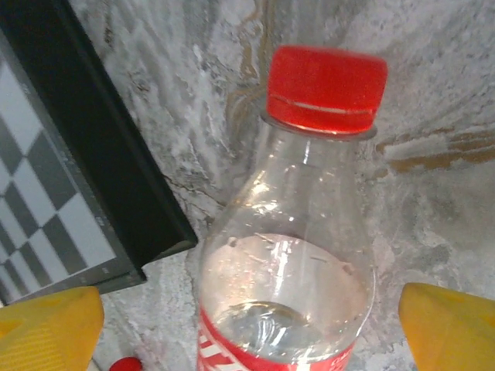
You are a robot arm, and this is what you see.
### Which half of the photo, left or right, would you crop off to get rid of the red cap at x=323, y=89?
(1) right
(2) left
(1)

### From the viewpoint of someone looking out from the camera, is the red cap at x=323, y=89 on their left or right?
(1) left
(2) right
(2)

